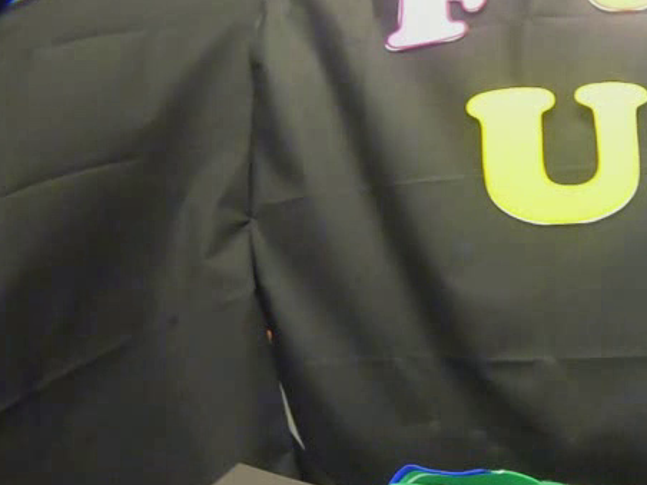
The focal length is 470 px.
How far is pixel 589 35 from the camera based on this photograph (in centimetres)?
72.8

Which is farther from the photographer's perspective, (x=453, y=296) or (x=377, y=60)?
(x=377, y=60)

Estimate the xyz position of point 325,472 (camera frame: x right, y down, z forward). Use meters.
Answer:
(-0.034, 0.591, 0.980)

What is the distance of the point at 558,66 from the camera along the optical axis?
756 mm

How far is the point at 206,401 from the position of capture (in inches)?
35.35

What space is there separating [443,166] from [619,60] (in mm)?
403

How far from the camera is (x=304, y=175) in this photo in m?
0.984

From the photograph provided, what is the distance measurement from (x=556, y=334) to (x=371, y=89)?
0.672 m

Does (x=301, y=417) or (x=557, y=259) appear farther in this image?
(x=301, y=417)

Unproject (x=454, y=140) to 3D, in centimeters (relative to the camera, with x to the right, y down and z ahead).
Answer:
(22.3, -22.2, 84.6)

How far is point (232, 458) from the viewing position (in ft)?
2.935

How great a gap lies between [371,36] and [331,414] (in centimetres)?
93.1

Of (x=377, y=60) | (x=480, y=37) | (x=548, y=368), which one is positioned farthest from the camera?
(x=377, y=60)

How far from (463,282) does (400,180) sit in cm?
25.5

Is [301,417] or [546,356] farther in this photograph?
[301,417]

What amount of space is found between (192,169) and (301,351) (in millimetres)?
501

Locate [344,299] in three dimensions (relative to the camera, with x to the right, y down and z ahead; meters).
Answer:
(0.043, 0.130, 0.946)

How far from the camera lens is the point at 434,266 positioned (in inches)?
33.80

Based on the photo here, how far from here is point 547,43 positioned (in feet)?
2.522

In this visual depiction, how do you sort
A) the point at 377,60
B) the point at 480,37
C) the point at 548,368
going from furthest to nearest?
1. the point at 377,60
2. the point at 480,37
3. the point at 548,368

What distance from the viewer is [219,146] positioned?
1011 millimetres

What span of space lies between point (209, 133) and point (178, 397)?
1.979 feet

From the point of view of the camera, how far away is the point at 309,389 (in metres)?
0.975
